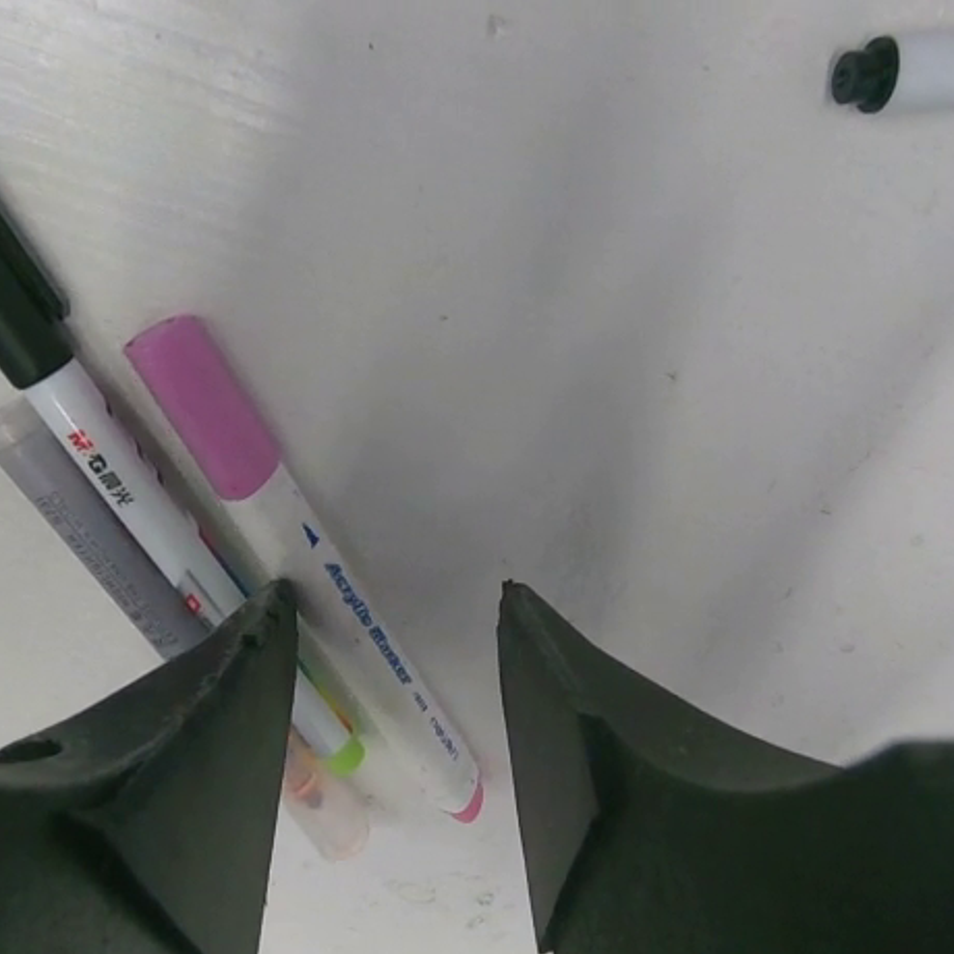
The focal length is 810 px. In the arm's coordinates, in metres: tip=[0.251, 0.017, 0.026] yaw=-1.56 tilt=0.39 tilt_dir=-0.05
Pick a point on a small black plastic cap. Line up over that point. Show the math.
Small black plastic cap: pixel (865, 75)
Going straight down, the gripper lands at: (397, 569)
Error right in the image ≈ 0.066 m
Error up in the image ≈ 0.085 m
Image right, in the arm's axes = (cos(yaw), sin(yaw)) = (cos(-1.56), sin(-1.56)) = (0.011, -1.000)
Image up, in the arm's axes = (-sin(yaw), cos(yaw)) = (1.000, 0.011)
Move = error right · image right + error up · image up = 0.066 · (0.011, -1.000) + 0.085 · (1.000, 0.011) = (0.086, -0.065) m
Target = tip + move = (0.251, 0.017) + (0.086, -0.065) = (0.337, -0.048) m
Length of the move = √(0.086² + (-0.065)²) = 0.108 m
Lined up before moving (within 0.02 m)? 0.108 ≥ 0.02, so no
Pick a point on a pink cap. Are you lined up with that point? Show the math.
Pink cap: pixel (187, 376)
Going straight down, the gripper lands at: (397, 569)
Error right in the image ≈ -0.034 m
Error up in the image ≈ 0.041 m
Image right, in the arm's axes = (cos(yaw), sin(yaw)) = (cos(-1.56), sin(-1.56)) = (0.011, -1.000)
Image up, in the arm's axes = (-sin(yaw), cos(yaw)) = (1.000, 0.011)
Move = error right · image right + error up · image up = -0.034 · (0.011, -1.000) + 0.041 · (1.000, 0.011) = (0.041, 0.034) m
Target = tip + move = (0.251, 0.017) + (0.041, 0.034) = (0.292, 0.051) m
Length of the move = √(0.041² + 0.034²) = 0.053 m
Lined up (within 0.02 m)? 0.053 ≥ 0.02, so no
